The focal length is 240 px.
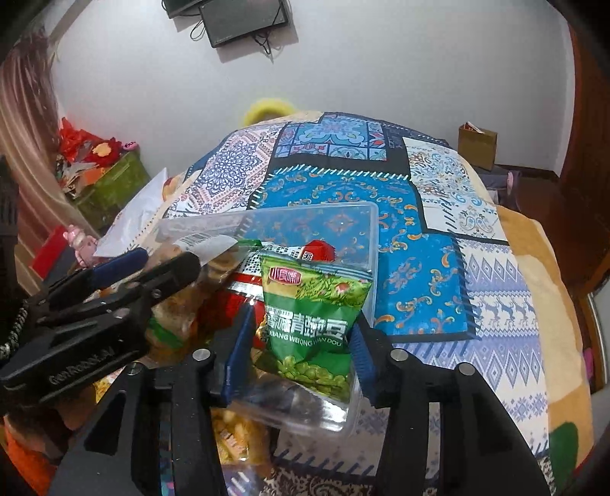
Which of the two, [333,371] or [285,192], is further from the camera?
[285,192]

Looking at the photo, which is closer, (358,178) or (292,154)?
(358,178)

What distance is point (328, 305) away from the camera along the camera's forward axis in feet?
0.327

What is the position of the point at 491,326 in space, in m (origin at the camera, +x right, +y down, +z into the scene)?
(0.159, 0.060, 0.138)

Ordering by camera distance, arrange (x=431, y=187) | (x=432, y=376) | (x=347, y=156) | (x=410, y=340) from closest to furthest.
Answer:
1. (x=432, y=376)
2. (x=410, y=340)
3. (x=431, y=187)
4. (x=347, y=156)

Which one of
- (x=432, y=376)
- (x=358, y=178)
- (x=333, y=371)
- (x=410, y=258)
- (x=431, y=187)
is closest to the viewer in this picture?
(x=432, y=376)

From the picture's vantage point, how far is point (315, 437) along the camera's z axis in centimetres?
12.9

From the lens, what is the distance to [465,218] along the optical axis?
22.4 cm

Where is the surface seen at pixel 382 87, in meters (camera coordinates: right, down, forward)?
(0.423, -0.835, 0.917)

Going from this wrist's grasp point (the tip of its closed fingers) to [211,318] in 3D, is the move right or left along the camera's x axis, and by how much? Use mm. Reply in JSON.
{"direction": "left", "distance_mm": 65}

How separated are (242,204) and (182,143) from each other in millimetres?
1303

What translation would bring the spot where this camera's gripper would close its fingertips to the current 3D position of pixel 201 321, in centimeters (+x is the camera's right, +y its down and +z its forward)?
(-7.7, 1.7, 3.9)

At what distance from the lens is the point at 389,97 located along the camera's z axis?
0.947 m

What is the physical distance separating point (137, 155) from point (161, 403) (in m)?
1.811

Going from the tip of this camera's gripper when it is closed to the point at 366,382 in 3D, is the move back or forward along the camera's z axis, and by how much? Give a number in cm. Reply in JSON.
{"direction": "back", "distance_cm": 5.5}

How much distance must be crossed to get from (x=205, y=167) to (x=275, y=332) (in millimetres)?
438

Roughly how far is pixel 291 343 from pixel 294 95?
125.3cm

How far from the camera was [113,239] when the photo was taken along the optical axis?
0.736 metres

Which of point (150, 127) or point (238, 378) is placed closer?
point (238, 378)

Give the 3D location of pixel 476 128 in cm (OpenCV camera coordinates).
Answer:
(83.4, -58.7, 74.8)

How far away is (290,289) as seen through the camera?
10.6 cm

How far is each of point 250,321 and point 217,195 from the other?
1.070 feet

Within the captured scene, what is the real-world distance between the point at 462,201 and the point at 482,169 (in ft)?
3.177

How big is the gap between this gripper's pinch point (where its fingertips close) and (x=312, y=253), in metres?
0.048

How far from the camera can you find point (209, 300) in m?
0.159

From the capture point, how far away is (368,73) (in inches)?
34.21

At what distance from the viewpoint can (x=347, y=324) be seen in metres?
0.098
